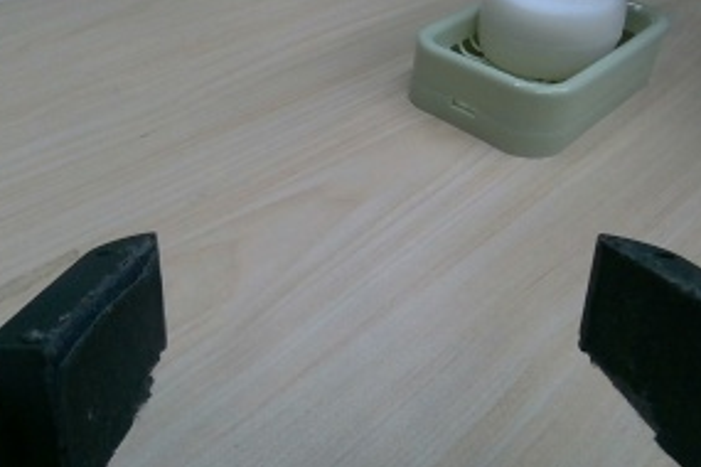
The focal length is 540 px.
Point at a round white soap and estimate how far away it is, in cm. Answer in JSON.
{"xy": [554, 8], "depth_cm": 23.9}
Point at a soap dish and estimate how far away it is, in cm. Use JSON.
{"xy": [527, 114], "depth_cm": 23.6}
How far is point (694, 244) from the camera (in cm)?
21.0
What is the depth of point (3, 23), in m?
0.360
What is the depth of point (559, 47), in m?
0.244
